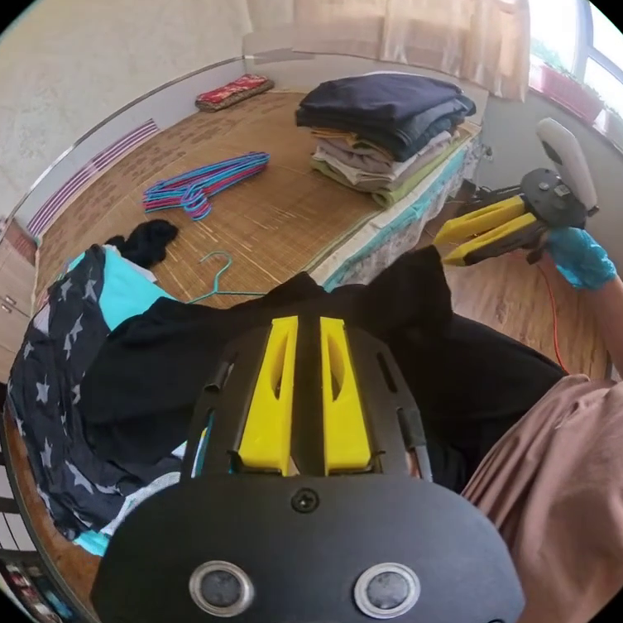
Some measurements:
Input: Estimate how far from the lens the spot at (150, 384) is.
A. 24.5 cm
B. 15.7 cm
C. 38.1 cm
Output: C
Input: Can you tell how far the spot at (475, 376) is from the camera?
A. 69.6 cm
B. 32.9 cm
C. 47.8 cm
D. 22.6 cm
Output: B
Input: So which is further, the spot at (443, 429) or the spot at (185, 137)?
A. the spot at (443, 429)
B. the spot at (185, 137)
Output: B
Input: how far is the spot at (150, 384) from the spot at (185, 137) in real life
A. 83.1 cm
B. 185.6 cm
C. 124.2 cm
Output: B
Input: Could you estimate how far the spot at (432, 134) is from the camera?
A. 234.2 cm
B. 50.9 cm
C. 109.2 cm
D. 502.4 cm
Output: B
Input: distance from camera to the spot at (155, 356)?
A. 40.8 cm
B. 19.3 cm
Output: A
